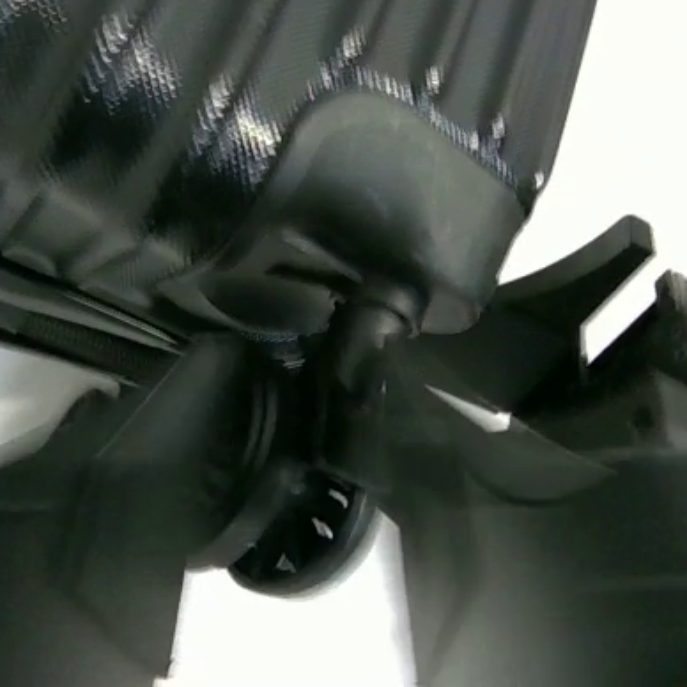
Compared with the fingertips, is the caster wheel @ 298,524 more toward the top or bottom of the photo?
bottom

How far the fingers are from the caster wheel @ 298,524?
~3.9cm

